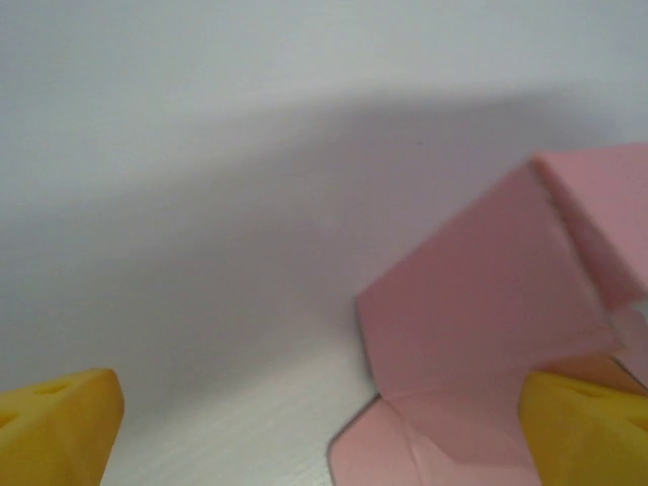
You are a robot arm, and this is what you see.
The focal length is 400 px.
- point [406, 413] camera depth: 15.5 centimeters
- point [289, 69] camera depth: 19.3 centimeters
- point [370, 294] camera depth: 16.0 centimeters
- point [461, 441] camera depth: 14.1 centimeters
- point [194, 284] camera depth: 15.4 centimeters
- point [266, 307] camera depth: 16.3 centimeters
